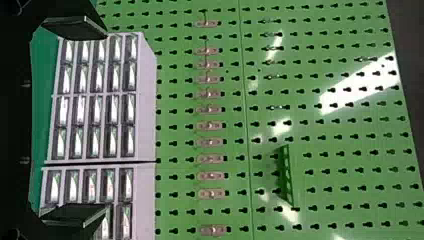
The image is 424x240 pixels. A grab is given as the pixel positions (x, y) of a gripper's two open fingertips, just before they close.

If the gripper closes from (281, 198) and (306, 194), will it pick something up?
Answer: No

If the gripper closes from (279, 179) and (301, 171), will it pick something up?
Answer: Yes

